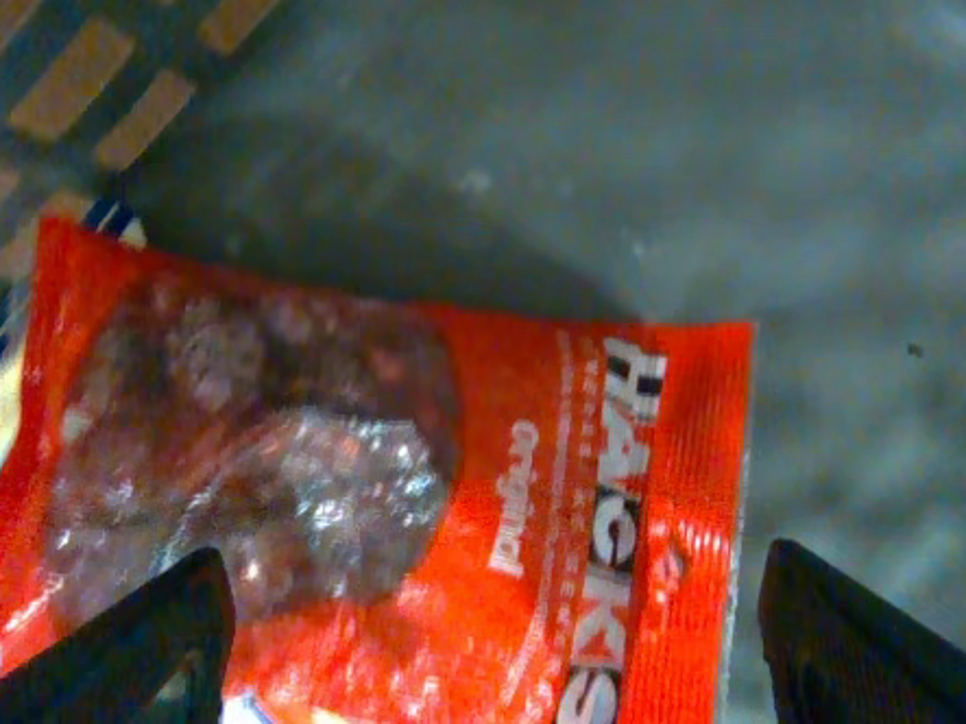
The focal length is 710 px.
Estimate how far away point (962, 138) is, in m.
0.174
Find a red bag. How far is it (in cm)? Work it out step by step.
Position in the image: (452, 472)
Endpoints: (4, 471), (733, 580)
Apparent size = √((733 − 4)² + (580 − 471)²) = 737 px
True size ≈ 15.2 cm
Distance from the camera = focal length × true size ÷ apparent size = 710 × 15.2 ÷ 737 = 14.6 cm
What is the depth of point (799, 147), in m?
0.176
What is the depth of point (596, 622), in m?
0.150
